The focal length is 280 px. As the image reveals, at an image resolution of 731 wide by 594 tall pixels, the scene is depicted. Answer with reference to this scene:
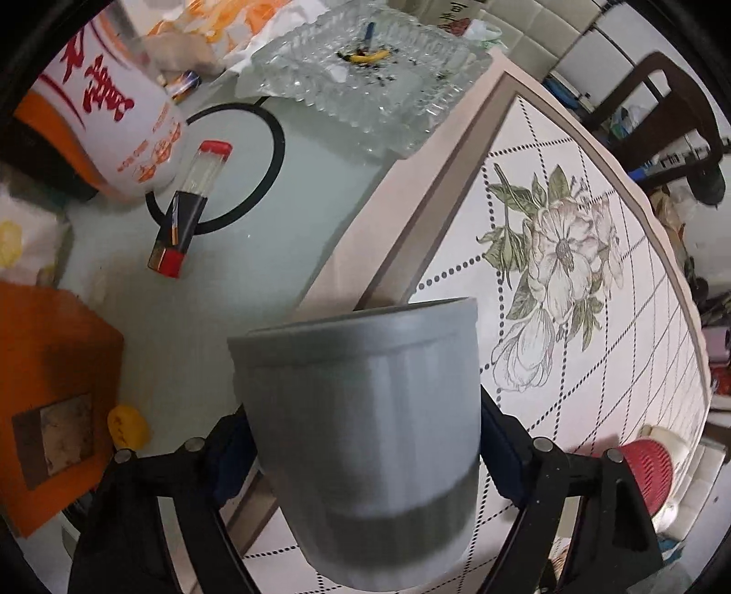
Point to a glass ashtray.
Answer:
(366, 78)

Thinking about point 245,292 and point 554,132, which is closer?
point 245,292

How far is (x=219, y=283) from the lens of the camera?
13.6cm

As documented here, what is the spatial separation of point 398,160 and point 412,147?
14mm

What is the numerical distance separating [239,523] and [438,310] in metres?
0.182

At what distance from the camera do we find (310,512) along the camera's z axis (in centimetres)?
7.3

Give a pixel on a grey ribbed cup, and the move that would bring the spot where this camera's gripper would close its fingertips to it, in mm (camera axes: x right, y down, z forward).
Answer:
(366,434), offset (0, -3, -65)

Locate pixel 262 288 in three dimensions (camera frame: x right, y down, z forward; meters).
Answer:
(-0.056, -0.011, 0.140)

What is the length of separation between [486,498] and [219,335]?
207 mm

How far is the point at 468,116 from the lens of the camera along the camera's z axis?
15.6cm

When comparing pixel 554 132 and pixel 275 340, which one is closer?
pixel 275 340

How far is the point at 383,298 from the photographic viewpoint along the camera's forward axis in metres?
0.144

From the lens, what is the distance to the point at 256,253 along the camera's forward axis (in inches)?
5.52

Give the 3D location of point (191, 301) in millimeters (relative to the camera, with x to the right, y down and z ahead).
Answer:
(-98, -4, 133)

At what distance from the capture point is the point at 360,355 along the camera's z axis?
0.211ft

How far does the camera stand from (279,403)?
6.9 centimetres

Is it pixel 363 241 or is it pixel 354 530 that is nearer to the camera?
pixel 354 530

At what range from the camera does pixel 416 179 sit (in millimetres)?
149

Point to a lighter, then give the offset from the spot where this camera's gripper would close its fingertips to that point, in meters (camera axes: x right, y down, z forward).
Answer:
(183, 220), offset (-0.099, -0.082, -0.009)

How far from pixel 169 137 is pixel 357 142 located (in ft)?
0.367

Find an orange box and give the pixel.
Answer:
(50, 384)
